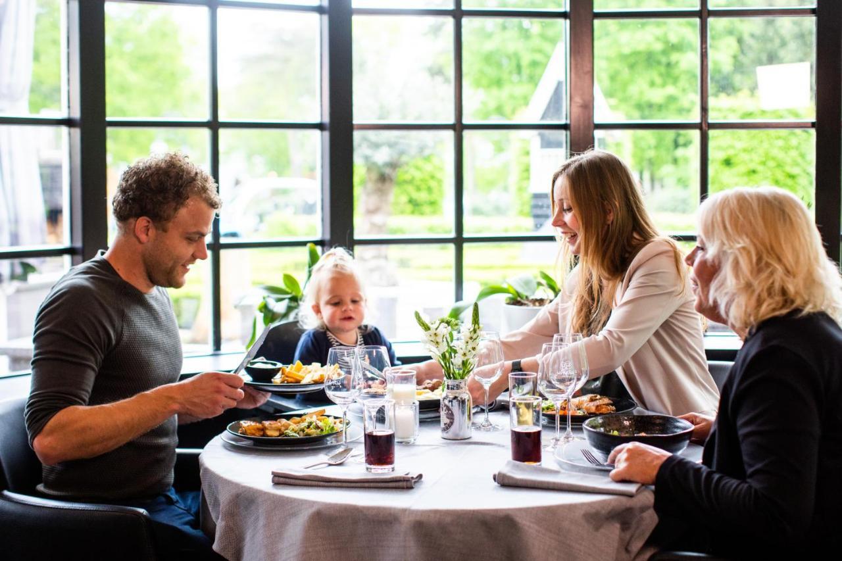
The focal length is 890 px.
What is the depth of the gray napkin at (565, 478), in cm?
173.5
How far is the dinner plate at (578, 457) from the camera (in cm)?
191.3
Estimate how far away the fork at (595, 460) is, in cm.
189.4
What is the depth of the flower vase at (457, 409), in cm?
212.3
